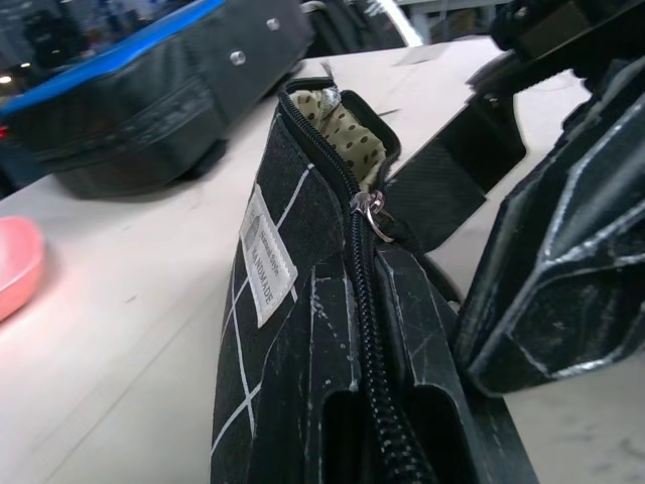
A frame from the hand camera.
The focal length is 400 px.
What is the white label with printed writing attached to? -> The label is on the side of the dark pouch with the white grid lines.
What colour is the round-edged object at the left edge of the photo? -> Pink
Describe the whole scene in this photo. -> A black pouch with white grid lines and a partly open zip stands on a pale tabletop, showing a cream lining with dark spots, with worn black gripper parts close to the camera. Behind it is a larger black bag or case with a blue edge, and part of a pink object shows at the left. The background is dark and cluttered.
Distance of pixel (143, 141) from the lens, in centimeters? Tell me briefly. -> 33.2 cm or so.
